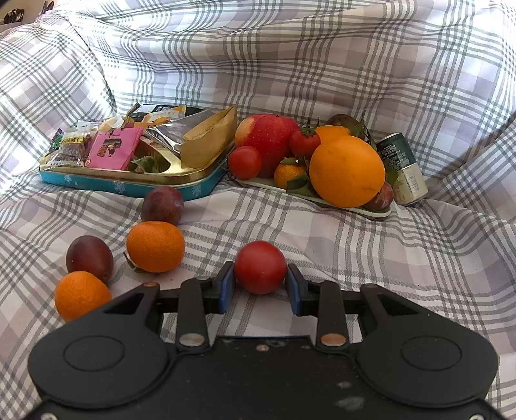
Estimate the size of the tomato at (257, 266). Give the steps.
True span ≈ 3.0 cm
Edge pixels: (237, 253), (282, 282)
Span in pixels = √((282 − 237)² + (282 − 253)²) = 54 px
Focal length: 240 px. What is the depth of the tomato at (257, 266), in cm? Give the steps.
Distance from the camera = focal length × true span / span in pixels = 240 × 3.0 / 54 = 13.3 cm
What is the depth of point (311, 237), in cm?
19.8
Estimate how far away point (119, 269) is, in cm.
15.3
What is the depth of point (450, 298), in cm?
14.8
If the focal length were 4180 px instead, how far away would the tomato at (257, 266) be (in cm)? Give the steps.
Distance from the camera = focal length × true span / span in pixels = 4180 × 3.0 / 54 = 232.2 cm
